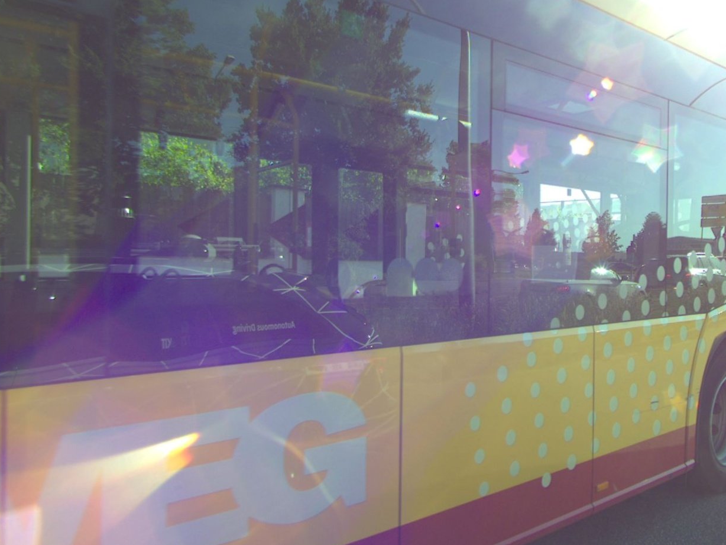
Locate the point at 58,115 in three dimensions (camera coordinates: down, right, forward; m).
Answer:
(-0.95, -1.90, 3.74)

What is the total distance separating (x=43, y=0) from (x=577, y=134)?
17.0 feet

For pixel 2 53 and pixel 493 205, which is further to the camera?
pixel 2 53

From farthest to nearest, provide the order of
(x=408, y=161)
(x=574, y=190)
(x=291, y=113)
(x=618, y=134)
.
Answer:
(x=574, y=190) > (x=408, y=161) > (x=291, y=113) > (x=618, y=134)

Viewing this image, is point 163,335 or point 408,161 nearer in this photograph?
point 163,335

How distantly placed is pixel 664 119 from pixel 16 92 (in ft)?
12.0

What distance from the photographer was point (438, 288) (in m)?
4.90

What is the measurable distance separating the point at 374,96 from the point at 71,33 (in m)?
1.42

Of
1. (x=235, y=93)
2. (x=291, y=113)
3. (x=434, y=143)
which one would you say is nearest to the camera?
(x=235, y=93)

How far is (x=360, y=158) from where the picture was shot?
6.58ft

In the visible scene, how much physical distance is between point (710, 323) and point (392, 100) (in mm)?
2347

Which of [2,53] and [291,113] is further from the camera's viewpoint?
[291,113]

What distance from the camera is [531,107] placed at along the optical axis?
8.20ft

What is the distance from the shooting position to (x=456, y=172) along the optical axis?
4543 mm

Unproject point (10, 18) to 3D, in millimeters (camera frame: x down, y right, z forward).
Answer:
(-876, -1260, 2139)

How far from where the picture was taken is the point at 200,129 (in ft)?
13.6

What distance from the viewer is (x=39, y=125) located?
3639 mm

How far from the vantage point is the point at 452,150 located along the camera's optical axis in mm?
5149

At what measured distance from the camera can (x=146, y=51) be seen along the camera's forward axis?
158 cm

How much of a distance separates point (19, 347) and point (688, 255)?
419cm

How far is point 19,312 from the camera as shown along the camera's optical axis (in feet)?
11.9

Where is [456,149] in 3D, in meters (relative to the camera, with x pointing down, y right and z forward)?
(-1.05, 0.83, 5.13)

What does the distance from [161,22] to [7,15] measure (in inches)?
36.9
